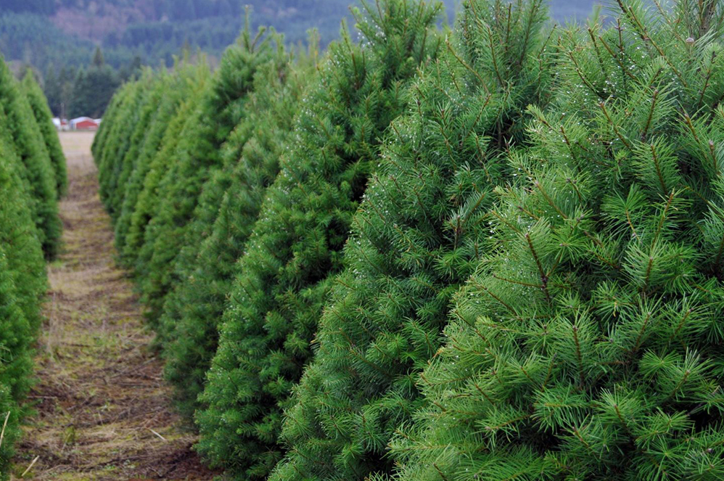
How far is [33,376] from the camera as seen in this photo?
8184mm

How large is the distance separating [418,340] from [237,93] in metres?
6.72

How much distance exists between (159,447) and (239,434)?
2.52 m

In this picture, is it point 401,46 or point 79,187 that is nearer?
point 401,46

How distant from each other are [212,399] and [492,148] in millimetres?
3016

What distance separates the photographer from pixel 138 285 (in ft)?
39.8

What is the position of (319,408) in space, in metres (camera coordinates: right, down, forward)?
(-0.21, 0.81, 3.32)

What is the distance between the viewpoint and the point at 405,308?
120 inches

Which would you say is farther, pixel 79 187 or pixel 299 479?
pixel 79 187

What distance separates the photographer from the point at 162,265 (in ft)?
31.8

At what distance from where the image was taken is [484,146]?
2.99 metres

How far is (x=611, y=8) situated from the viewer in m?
2.21

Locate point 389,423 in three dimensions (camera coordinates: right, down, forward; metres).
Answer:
(0.12, 0.77, 2.90)

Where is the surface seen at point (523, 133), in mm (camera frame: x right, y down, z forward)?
(744, -496, 3150)

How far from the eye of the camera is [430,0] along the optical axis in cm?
497

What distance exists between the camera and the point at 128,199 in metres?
14.7

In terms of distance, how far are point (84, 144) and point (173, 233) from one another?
54976mm

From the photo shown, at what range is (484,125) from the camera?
3.08m

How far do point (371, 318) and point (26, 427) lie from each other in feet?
19.0

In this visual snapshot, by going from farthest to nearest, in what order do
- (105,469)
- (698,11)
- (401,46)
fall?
1. (105,469)
2. (401,46)
3. (698,11)

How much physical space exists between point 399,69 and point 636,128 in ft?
9.26

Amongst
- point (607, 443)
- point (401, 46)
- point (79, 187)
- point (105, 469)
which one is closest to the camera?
point (607, 443)
